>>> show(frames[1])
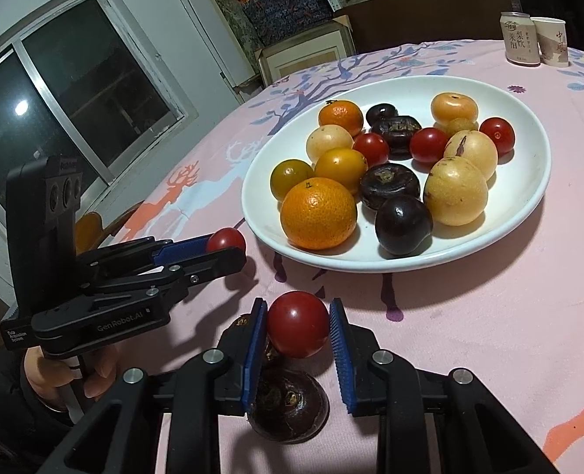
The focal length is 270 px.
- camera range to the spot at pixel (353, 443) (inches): 3.8
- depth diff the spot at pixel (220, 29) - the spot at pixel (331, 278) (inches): 42.3
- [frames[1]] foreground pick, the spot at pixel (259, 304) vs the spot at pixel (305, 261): spot at pixel (259, 304)
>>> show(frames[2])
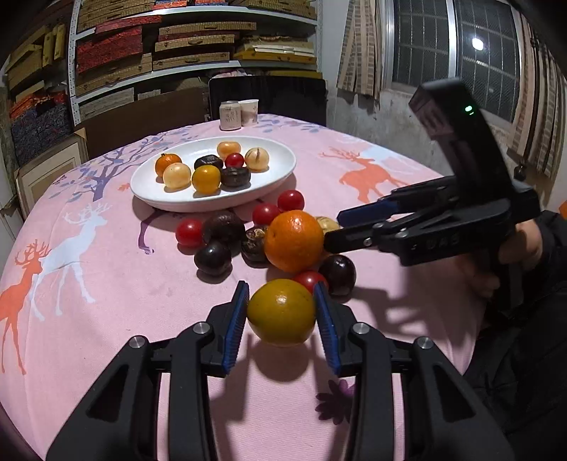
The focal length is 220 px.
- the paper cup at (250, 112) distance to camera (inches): 24.0
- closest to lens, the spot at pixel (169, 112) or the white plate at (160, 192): white plate at (160, 192)
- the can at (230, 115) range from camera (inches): 22.5
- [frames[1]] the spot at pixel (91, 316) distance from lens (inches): 4.0
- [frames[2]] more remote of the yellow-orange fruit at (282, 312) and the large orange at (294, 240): large orange
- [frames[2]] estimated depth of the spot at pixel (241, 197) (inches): 9.2
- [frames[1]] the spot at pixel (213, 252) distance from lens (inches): 6.6
